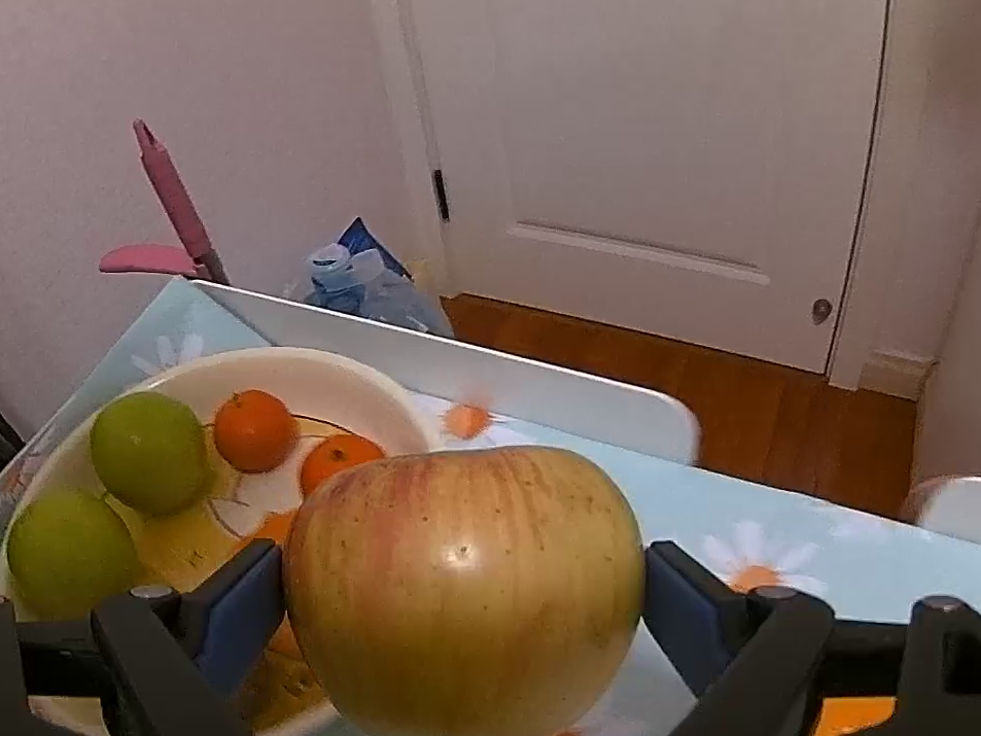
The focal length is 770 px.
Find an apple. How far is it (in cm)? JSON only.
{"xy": [460, 594], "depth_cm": 10.8}
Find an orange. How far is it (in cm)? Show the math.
Location: (254, 431)
Endpoints: (224, 402), (282, 460)
Apparent size = √((282 - 224)² + (460 - 402)²) = 82 px
Real size ≈ 3.6 cm
Distance from the camera = focal length × real size / apparent size = 770 × 3.6 / 82 = 33.8 cm
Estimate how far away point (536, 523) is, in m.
0.115
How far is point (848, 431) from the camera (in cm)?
123.3
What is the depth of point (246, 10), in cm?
95.9
